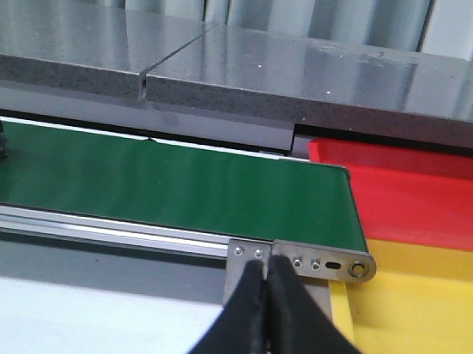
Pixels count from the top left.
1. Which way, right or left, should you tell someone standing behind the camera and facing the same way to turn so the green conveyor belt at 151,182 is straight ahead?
left
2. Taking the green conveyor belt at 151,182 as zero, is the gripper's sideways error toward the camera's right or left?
right
